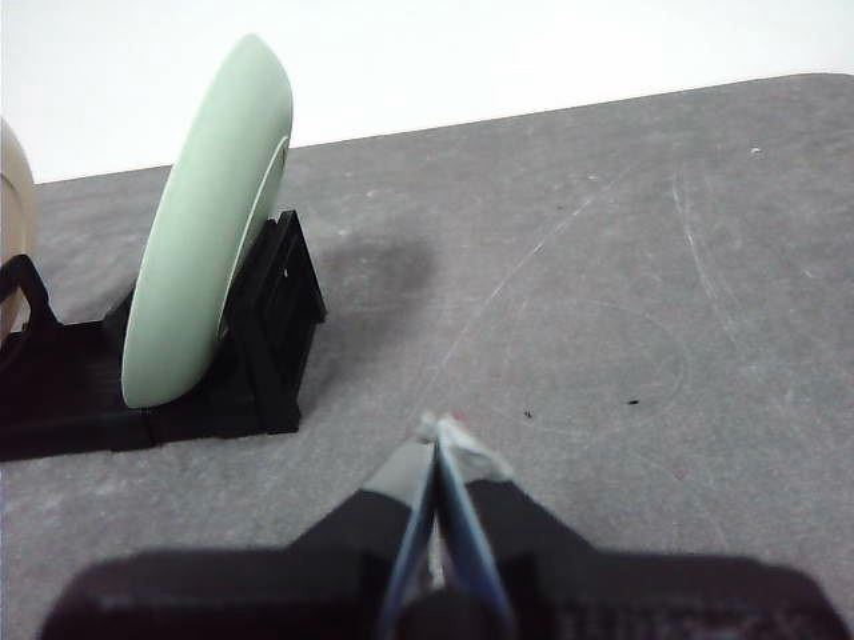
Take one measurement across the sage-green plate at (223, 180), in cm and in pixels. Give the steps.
True size ≈ 17.4 cm
Opposite edges: (134, 407), (275, 57)
Size in pixels = √((275 - 134)² + (407 - 57)²) = 377 px
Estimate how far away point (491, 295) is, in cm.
40.1
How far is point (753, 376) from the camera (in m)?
0.301
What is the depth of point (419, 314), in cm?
39.6
